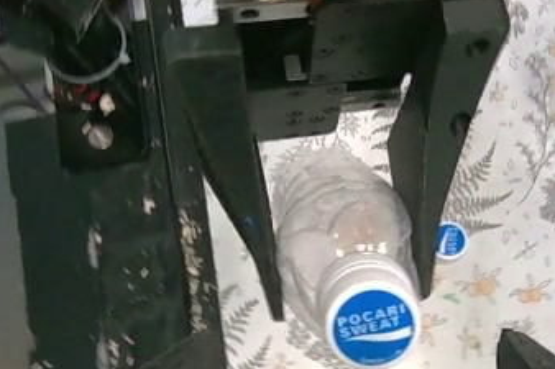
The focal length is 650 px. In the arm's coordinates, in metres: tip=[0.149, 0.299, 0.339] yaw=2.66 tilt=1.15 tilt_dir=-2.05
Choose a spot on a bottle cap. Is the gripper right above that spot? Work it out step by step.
Bottle cap: at (366, 296)
Spot straight below the gripper: (360, 367)
Gap right in the image ≈ 0.002 m
Gap up in the image ≈ 0.019 m
Image right, in the arm's axes = (cos(yaw), sin(yaw)) = (cos(2.66), sin(2.66)) = (-0.886, 0.463)
Image up, in the arm's axes = (-sin(yaw), cos(yaw)) = (-0.463, -0.886)
Move = gap right × image right + gap up × image up = 0.002 × (-0.886, 0.463) + 0.019 × (-0.463, -0.886) = (-0.011, -0.016) m
New position = tip + move = (0.149, 0.299) + (-0.011, -0.016) = (0.138, 0.283) m
Length of the move = √((-0.011)² + (-0.016)²) = 0.019 m
Lined up (within 0.02 m)? 0.019 < 0.02, so yes
